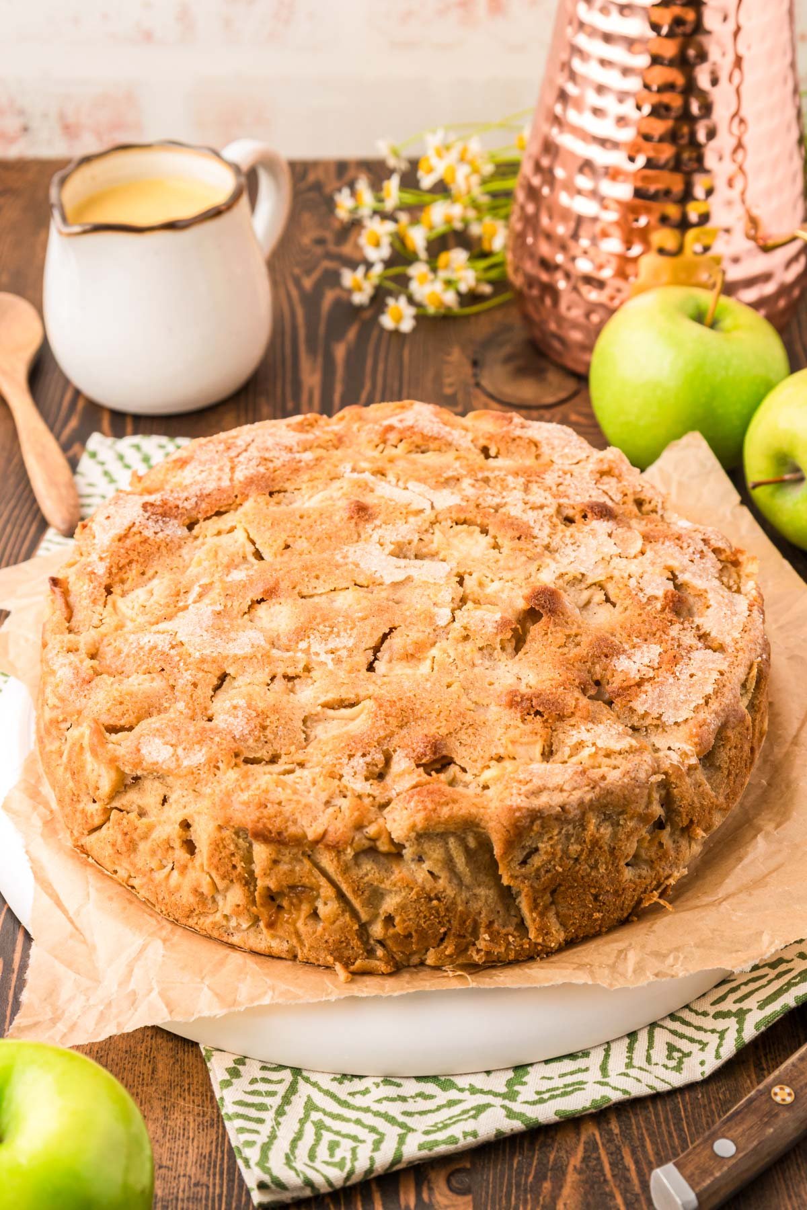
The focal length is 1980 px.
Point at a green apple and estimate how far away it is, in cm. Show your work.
Position in the image: (681, 373)
Opposite edges: (592, 399), (781, 344)
Apparent size = sqrt((781 - 592)**2 + (399 - 344)**2) = 197 px
Actual size ~ 7.5 cm
Depth = focal length * actual size / apparent size = 1980 * 7.5 / 197 = 75.4 cm
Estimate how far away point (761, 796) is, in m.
0.64
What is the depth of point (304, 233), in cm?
92.9
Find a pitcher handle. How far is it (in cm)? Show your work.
Position in the image: (266, 187)
Opposite edges: (252, 139), (271, 252)
Apparent size = sqrt((271 - 252)**2 + (252 - 139)**2) = 115 px
Actual size ~ 4.8 cm
Depth = focal length * actual size / apparent size = 1980 * 4.8 / 115 = 82.6 cm
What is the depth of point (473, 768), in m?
0.58
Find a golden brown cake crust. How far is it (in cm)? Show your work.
Position in the image: (402, 686)
Opposite edges: (45, 692), (764, 686)
Apparent size = sqrt((764 - 45)**2 + (692 - 686)**2) = 719 px
Actual size ~ 22.1 cm
Depth = focal length * actual size / apparent size = 1980 * 22.1 / 719 = 60.9 cm
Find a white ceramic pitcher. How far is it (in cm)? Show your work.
Position in the image: (165, 279)
Opposite edges: (104, 403), (240, 139)
Apparent size = sqrt((240 - 104)**2 + (403 - 139)**2) = 297 px
Actual size ~ 11.8 cm
Depth = focal length * actual size / apparent size = 1980 * 11.8 / 297 = 78.7 cm
